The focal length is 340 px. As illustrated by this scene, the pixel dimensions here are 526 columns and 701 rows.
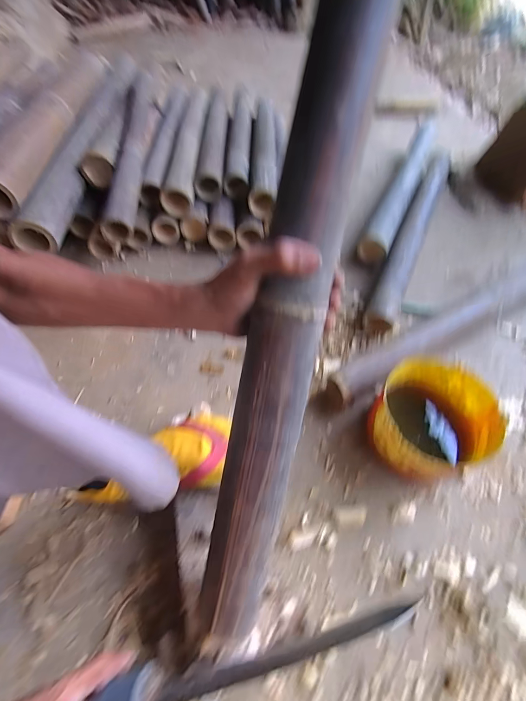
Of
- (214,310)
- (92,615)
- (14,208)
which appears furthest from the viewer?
(14,208)

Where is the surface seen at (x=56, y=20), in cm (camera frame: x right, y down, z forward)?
(-108.7, -173.6, 177.1)

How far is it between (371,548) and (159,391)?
1.268 feet

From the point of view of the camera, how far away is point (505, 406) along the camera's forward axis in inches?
20.32

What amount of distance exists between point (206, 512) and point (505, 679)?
14.48 inches

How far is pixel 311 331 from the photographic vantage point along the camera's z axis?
260 mm

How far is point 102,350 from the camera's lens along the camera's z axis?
1.976ft

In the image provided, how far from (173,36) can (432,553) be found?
277.9 cm

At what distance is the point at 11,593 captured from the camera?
408mm

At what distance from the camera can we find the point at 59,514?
0.456 m

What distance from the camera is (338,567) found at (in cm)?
42.4

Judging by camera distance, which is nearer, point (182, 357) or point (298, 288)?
point (298, 288)

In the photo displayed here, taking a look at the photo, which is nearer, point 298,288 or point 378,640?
point 298,288

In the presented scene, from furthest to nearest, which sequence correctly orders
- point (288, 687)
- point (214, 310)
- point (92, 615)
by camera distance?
point (92, 615)
point (288, 687)
point (214, 310)

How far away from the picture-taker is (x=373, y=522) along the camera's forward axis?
1.472 ft

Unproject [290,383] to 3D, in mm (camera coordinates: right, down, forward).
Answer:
(21, 26, 266)

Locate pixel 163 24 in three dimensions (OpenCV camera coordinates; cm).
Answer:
(-61.5, -200.5, 207.2)

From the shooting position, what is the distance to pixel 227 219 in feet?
2.301

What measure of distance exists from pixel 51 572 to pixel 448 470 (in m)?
0.508

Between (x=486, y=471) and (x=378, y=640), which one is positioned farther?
(x=486, y=471)

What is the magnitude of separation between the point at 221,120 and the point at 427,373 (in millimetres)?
1025

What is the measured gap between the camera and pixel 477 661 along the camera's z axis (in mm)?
370

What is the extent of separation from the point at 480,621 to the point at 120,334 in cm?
66.1
